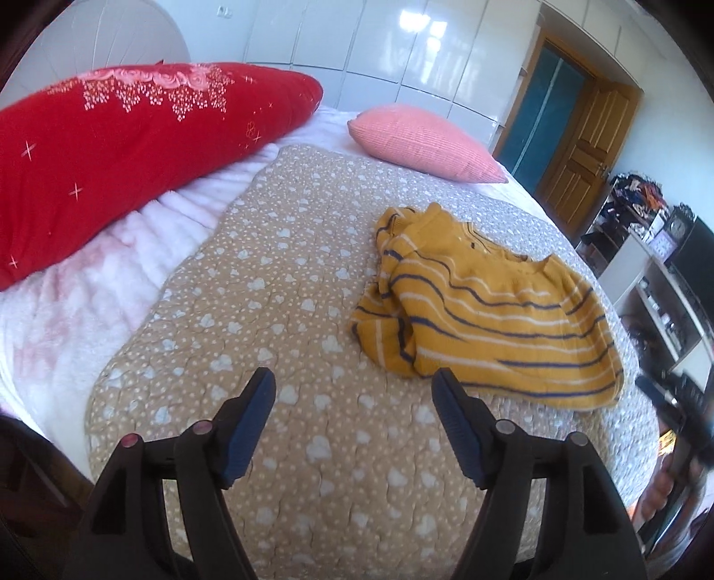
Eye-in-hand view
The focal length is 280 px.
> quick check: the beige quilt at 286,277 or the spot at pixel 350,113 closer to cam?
The beige quilt at 286,277.
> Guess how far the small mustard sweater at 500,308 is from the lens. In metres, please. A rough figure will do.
Looks like 0.27 m.
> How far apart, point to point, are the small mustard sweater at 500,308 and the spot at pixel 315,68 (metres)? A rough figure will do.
2.26 m
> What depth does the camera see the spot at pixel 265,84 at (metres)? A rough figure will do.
Looks like 0.43 m.
